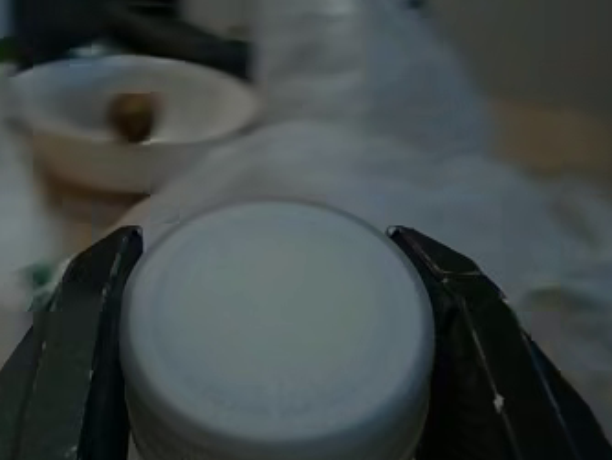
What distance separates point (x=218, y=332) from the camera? 8.3 cm
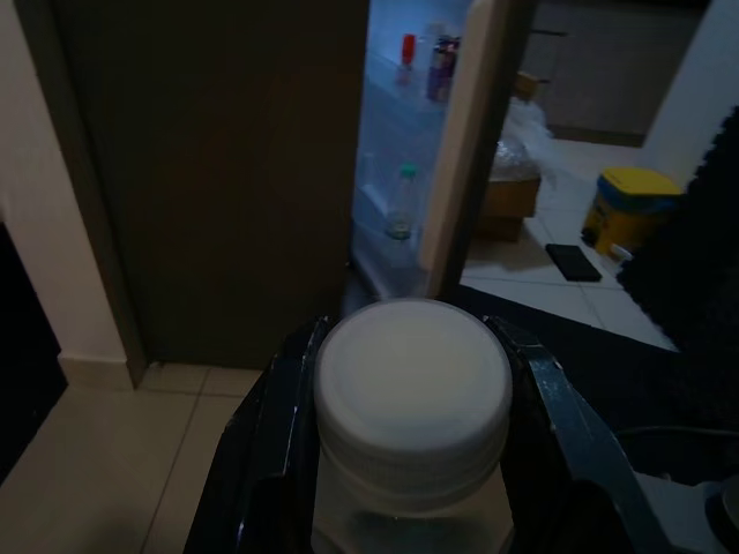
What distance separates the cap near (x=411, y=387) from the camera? 7.7 cm
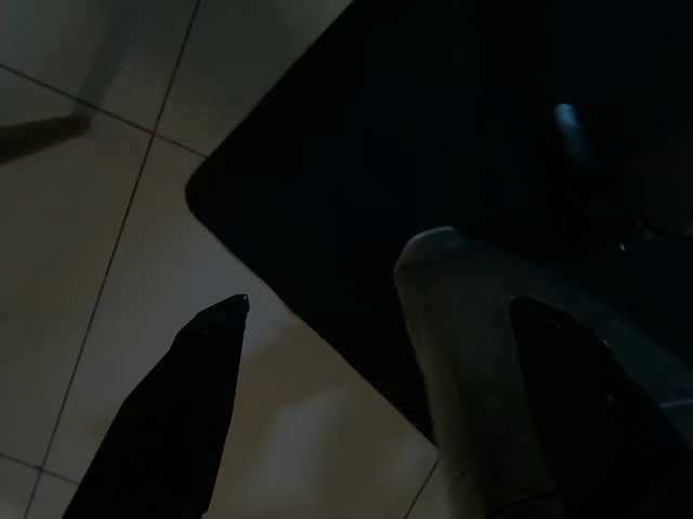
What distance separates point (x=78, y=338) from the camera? 70.4 cm
